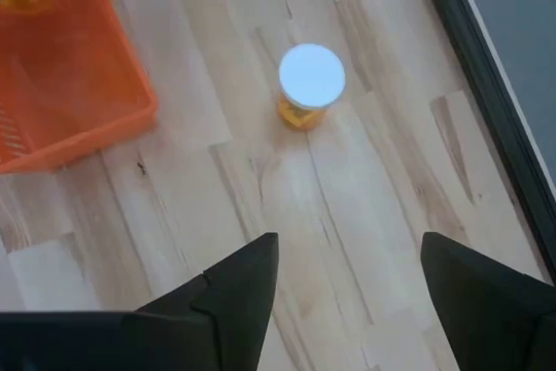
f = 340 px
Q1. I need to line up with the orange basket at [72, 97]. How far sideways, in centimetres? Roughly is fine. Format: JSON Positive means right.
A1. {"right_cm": -20}

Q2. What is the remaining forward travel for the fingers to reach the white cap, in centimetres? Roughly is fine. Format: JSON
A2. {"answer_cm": 14}

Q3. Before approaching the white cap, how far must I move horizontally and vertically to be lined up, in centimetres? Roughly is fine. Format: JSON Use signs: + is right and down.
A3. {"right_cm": -1, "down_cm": -5}

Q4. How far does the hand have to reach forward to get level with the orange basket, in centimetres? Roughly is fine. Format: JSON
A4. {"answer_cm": 17}

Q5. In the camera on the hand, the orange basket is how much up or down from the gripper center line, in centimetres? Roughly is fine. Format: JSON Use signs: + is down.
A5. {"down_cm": -3}

